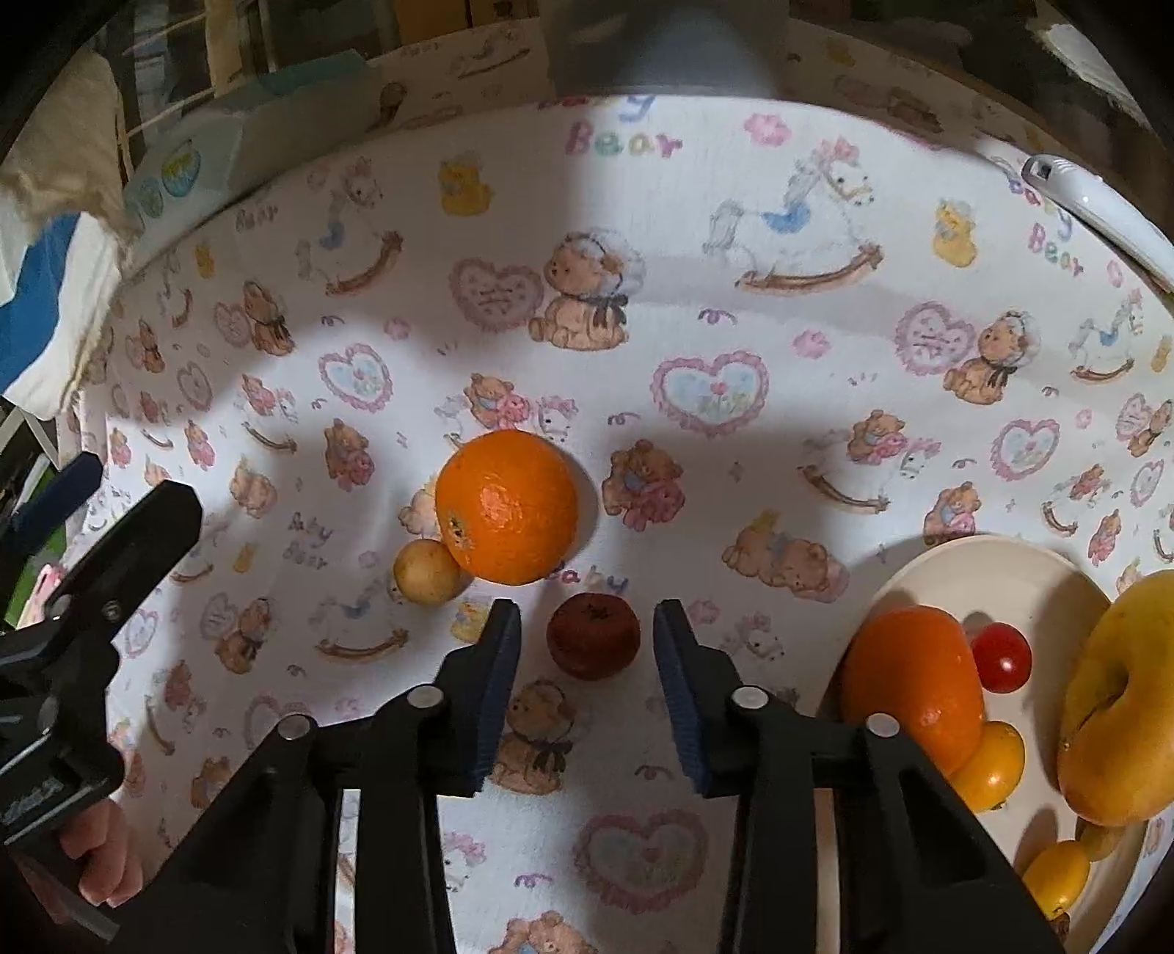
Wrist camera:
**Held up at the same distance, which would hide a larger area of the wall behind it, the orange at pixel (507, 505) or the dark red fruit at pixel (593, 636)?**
The orange

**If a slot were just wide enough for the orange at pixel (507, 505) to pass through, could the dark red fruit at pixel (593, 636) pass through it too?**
Yes

